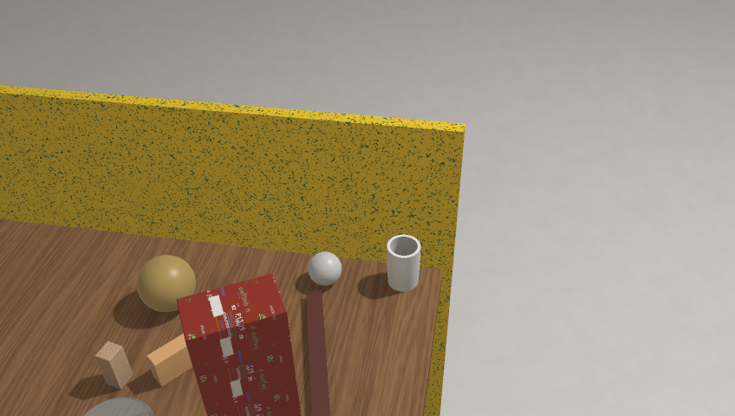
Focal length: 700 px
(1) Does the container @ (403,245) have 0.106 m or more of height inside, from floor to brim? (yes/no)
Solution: No.
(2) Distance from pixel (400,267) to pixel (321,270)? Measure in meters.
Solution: 0.099
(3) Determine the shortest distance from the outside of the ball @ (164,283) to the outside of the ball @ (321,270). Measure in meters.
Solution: 0.139
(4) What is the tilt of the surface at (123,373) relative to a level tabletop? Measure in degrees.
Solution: 90
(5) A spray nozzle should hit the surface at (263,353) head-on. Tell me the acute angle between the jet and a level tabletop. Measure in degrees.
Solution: 0
